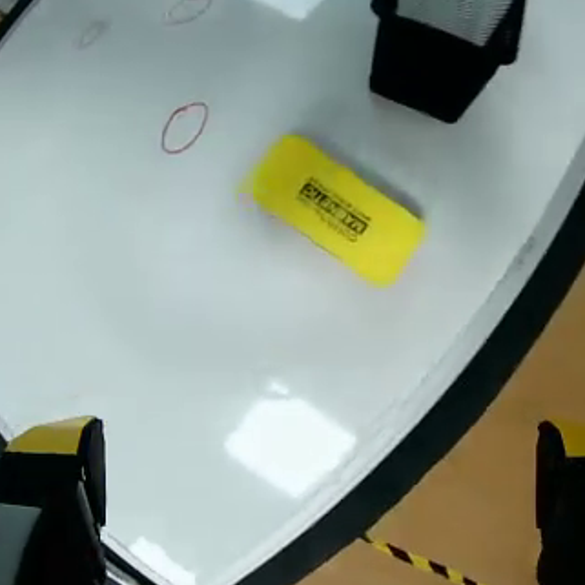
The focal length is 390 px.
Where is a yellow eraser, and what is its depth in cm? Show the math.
Position in the image: (301, 186)
Edges: (263, 158), (408, 259)
Apparent span = sqrt((408 - 263)^2 + (259 - 158)^2) = 177 px
Actual span: about 10.9 cm
Depth = focal length * actual span / apparent span = 390 * 10.9 / 177 = 24.0 cm
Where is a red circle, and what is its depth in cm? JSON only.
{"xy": [188, 106], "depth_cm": 26.5}
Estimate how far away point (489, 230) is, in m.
0.250
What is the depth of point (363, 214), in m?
0.229
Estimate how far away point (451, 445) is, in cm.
25.2
